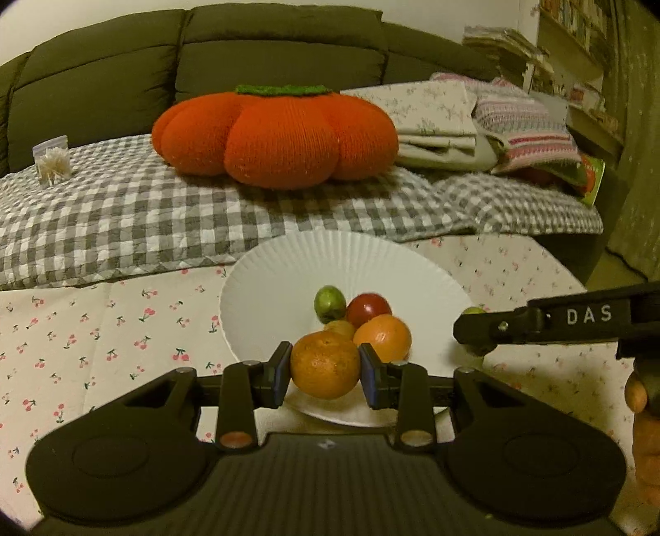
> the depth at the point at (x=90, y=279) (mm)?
about 263mm
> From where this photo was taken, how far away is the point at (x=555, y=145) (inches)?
about 20.4in
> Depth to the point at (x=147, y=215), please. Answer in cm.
about 29.5cm
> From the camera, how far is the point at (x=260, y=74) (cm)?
about 66.8cm
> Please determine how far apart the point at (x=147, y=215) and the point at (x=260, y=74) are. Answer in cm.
about 59.7cm
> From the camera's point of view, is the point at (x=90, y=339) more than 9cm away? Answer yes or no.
yes
